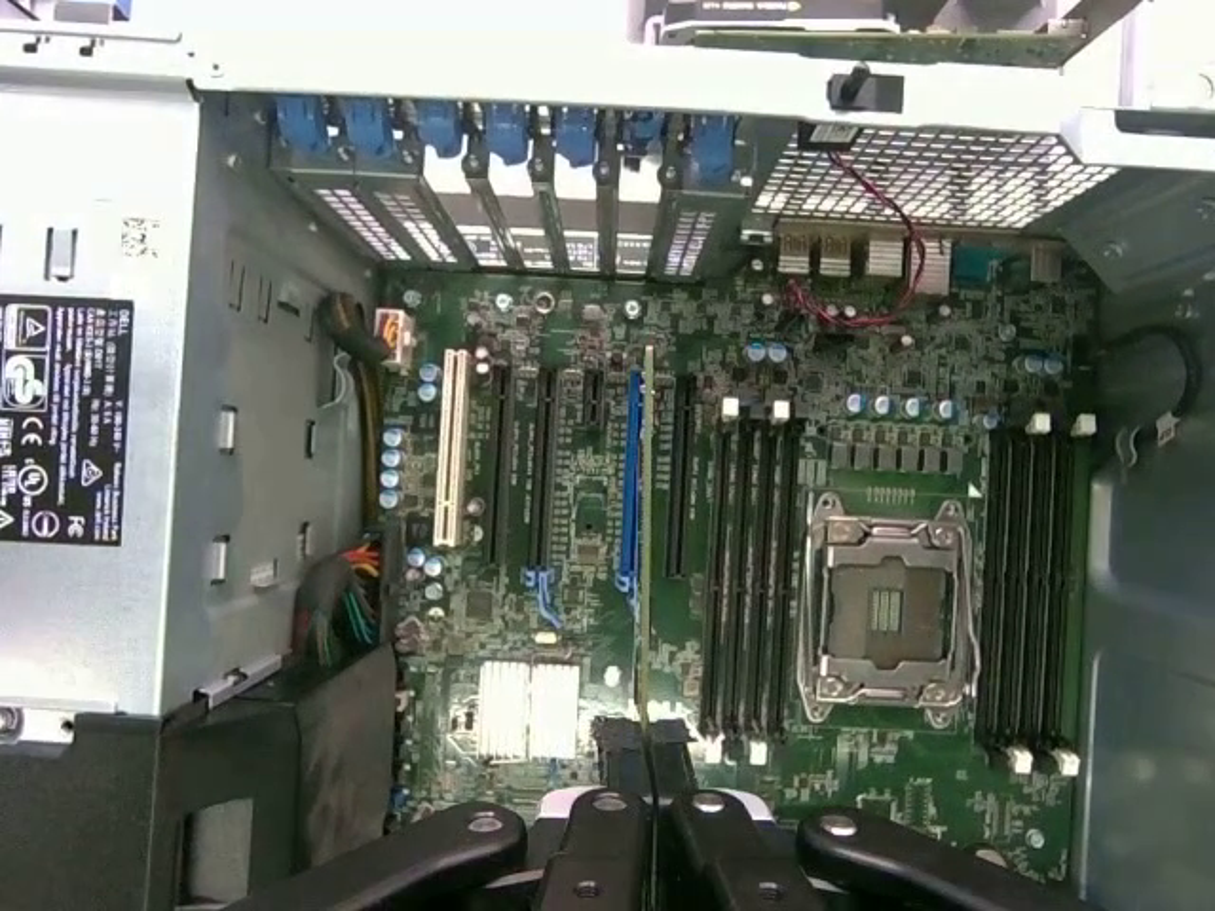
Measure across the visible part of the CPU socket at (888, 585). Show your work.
Physical size ≈ 8.3 cm
Opposite edges: (885, 705), (891, 519)
Size in the image = √((891 − 885)² + (705 − 519)²) = 186 px
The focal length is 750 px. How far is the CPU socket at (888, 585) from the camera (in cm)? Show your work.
Distance from the camera = focal length × physical size ÷ size in the image = 750 × 8.3 ÷ 186 = 33.5 cm
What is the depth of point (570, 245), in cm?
29.9
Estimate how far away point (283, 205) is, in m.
0.25
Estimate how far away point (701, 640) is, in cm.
33.8
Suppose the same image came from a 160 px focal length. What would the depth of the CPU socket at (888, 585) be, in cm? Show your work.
Distance from the camera = focal length × physical size ÷ size in the image = 160 × 8.3 ÷ 186 = 7.1 cm
